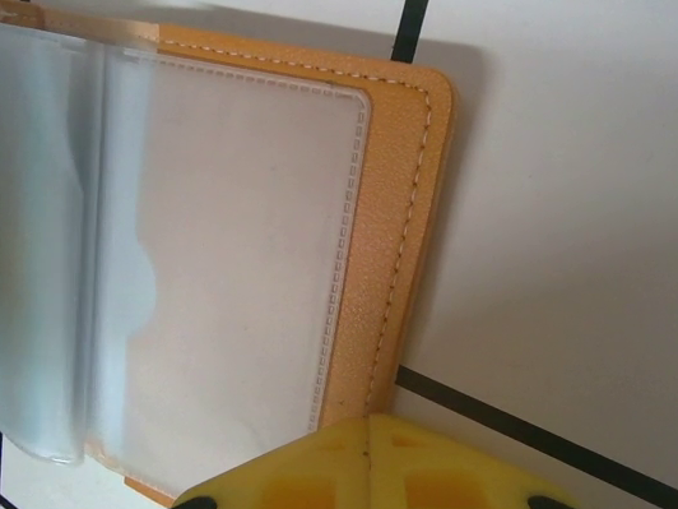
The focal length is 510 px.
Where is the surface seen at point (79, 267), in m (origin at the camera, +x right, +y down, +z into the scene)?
(-0.060, 0.003, 0.118)

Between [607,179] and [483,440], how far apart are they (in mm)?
48

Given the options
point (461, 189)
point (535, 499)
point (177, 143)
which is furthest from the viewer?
point (177, 143)

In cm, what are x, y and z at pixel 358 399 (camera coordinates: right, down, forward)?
(0.4, 2.7, 9.2)

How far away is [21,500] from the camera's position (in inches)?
6.25

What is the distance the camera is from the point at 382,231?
3.35 inches

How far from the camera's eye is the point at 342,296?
9.0 cm

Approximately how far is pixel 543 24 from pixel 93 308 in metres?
0.111

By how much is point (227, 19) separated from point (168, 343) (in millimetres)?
68

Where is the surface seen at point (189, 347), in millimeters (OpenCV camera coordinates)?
(-32, 20, 109)

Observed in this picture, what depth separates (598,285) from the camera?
7.4 centimetres

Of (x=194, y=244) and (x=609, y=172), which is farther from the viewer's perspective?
(x=194, y=244)

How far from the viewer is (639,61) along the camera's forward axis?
0.223 ft

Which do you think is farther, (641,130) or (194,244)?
(194,244)

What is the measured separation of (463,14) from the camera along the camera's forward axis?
0.078m

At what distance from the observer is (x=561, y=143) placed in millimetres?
74

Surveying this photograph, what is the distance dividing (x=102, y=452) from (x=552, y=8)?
0.460 ft

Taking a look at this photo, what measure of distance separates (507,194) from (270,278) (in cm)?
4.5

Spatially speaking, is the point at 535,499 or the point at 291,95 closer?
the point at 535,499

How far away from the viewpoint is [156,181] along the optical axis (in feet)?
0.348

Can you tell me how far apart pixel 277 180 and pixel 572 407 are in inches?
2.49

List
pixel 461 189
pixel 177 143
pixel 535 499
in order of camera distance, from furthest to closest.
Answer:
1. pixel 177 143
2. pixel 461 189
3. pixel 535 499

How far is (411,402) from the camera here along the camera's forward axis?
9.2cm
